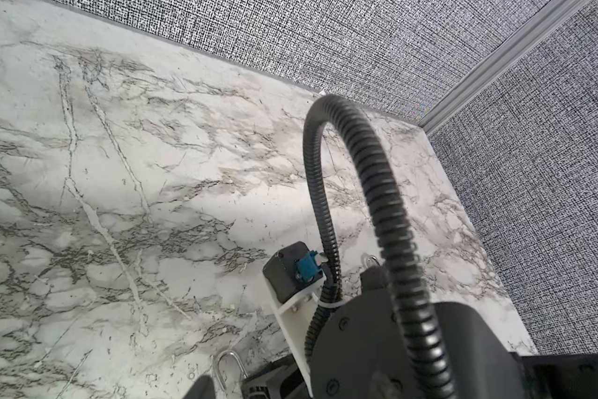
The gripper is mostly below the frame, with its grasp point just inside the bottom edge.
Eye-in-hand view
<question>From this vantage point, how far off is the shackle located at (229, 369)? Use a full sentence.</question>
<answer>Seen from the camera, the shackle located at (229, 369) lies at a depth of 29.4 cm.</answer>
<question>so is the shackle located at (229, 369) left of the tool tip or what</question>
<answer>Yes.</answer>
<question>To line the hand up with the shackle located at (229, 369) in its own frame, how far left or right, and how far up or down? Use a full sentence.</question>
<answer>Move the gripper 5.5 cm to the left and 16.8 cm down.</answer>
